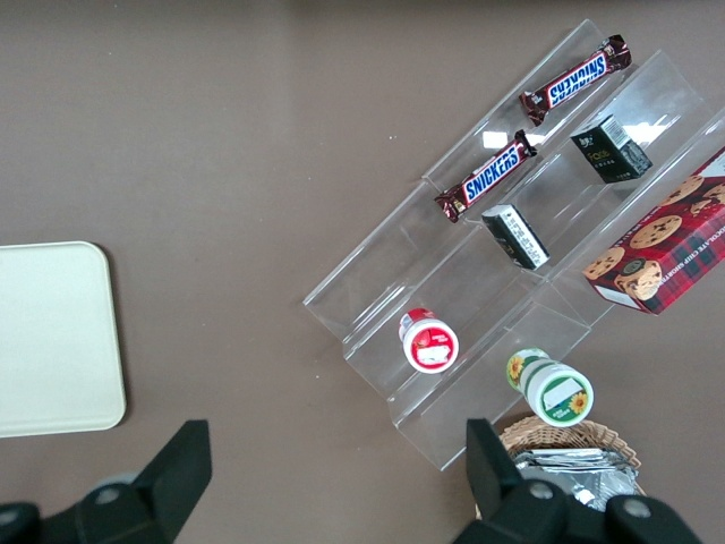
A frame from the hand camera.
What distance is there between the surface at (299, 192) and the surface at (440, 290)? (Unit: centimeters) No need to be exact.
23 centimeters.
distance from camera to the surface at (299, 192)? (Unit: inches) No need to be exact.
23 inches.
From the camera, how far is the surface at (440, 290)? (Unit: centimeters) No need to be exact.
61 centimeters.
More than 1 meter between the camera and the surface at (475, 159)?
No.
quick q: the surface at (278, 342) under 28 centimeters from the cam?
No.
